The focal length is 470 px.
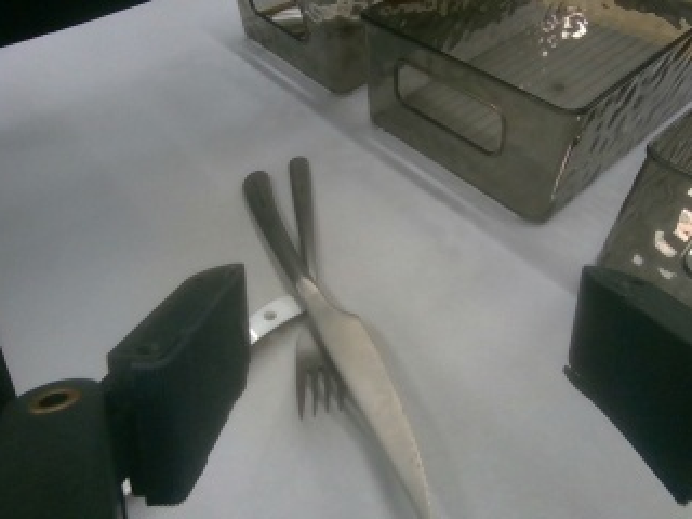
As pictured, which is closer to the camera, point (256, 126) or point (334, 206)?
point (334, 206)

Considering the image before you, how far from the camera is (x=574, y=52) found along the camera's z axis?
37.7 centimetres

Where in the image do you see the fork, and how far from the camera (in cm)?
[310,379], 22.1 cm

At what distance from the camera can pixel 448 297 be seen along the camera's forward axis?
243 mm

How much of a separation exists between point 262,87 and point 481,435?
311 millimetres

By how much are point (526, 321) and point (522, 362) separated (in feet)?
0.076

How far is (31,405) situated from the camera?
0.063m

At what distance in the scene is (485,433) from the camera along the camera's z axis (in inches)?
7.82

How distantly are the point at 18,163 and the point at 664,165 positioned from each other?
402mm

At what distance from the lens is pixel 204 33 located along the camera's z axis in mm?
450

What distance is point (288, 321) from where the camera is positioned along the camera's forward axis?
24.2 cm

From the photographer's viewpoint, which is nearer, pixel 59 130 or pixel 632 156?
pixel 632 156

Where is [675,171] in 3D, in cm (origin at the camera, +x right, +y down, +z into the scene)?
(13.4, -3.6, 18.3)

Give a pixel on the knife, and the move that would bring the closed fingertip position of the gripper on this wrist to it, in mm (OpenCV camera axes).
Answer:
(342,334), offset (-15, 28, 107)

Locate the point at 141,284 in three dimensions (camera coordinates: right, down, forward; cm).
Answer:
(-11.4, 1.4, 26.7)

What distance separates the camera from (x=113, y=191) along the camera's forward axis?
0.319 meters

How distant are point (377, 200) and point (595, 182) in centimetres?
13.6

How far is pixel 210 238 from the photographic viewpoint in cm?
28.4

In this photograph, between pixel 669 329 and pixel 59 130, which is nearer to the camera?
pixel 669 329
